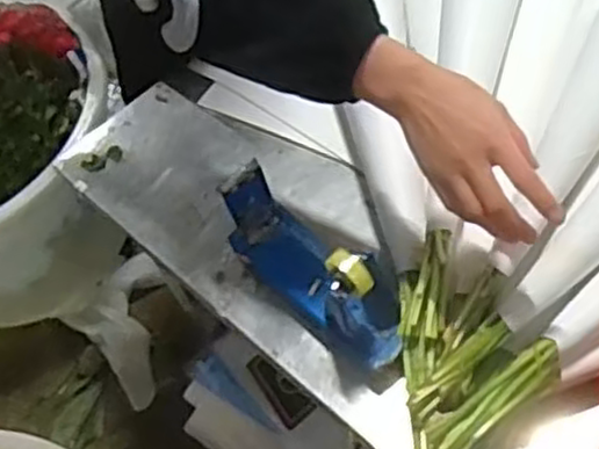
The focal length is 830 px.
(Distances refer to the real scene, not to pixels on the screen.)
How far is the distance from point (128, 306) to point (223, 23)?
120.6 cm

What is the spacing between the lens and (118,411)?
64.67 inches

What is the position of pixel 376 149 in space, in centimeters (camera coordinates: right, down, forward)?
(7.5, -7.3, 79.7)

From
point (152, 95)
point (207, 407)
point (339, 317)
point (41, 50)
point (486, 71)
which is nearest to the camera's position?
point (339, 317)

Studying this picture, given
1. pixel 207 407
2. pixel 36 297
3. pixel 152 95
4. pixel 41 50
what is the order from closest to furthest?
1. pixel 152 95
2. pixel 207 407
3. pixel 41 50
4. pixel 36 297

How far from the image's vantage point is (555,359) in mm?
630

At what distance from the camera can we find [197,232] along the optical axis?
0.86 m

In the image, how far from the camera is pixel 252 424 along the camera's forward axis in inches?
47.86

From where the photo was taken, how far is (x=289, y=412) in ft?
3.84

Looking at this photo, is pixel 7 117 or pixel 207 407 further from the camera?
pixel 7 117

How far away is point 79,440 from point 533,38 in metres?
1.18

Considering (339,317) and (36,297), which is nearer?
(339,317)

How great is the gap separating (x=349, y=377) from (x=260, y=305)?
117 mm

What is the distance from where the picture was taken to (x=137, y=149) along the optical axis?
0.94 meters

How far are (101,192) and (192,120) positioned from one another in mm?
125

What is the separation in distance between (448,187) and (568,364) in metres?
0.18

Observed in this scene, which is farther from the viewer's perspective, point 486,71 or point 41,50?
point 41,50

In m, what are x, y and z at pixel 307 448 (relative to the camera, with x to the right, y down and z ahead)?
(0.013, 0.306, 1.162)

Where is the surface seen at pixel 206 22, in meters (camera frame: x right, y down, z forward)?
(-0.068, -0.149, 0.615)

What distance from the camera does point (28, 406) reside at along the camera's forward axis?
5.552ft

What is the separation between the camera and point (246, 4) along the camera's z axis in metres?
0.61

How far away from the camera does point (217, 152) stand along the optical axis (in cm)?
91.2

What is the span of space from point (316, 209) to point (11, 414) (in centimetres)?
108.7
